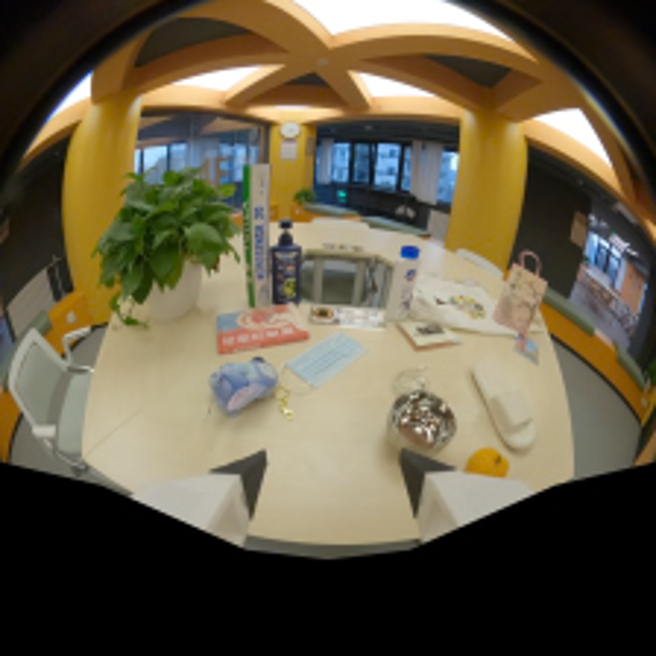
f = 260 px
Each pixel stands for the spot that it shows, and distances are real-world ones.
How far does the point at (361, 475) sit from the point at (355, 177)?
5650 millimeters.
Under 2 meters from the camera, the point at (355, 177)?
No.
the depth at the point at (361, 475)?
333 millimeters.
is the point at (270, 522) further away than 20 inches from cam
No.
